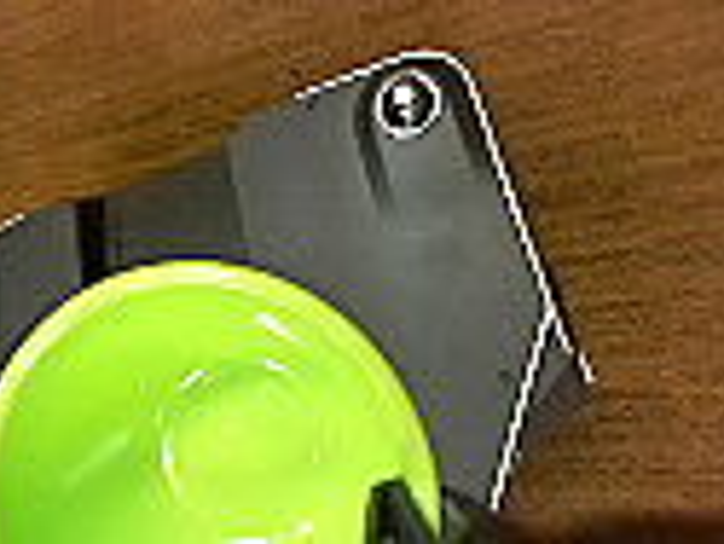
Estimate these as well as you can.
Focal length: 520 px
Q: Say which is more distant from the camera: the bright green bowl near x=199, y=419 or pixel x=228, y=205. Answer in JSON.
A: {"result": "pixel x=228, y=205"}
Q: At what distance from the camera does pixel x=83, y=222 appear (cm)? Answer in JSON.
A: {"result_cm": 55.9}
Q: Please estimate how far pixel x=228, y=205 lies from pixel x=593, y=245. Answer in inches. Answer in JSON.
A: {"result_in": 16.0}
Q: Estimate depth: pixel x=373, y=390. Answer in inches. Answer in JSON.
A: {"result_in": 6.1}
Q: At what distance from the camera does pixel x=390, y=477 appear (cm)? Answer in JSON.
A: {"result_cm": 15.5}
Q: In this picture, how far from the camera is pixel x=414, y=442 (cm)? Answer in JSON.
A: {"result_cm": 14.9}
